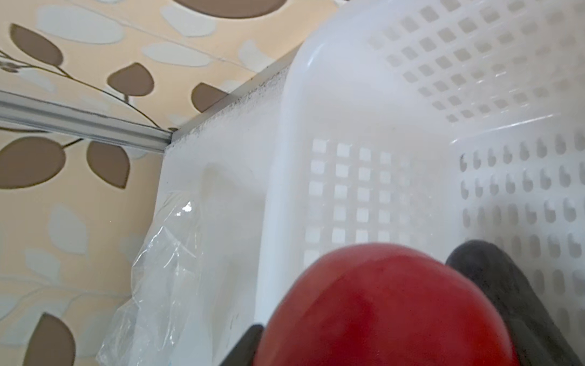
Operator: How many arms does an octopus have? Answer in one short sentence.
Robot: An octopus has eight arms.
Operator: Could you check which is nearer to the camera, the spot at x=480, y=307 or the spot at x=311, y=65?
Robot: spot at x=480, y=307
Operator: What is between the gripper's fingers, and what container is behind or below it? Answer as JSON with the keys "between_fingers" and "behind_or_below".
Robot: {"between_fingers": "red round object", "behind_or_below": "white perforated basket"}
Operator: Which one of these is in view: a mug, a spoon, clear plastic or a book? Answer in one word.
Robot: Plastic
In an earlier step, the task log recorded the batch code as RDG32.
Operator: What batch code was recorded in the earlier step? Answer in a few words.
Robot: Batch code RDG32
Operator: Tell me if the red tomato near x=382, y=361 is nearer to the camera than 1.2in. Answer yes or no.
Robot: no
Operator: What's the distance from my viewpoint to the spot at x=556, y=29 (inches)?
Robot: 4.9
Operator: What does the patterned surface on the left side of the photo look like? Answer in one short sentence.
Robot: It is beige with brown and pale leaf shapes.
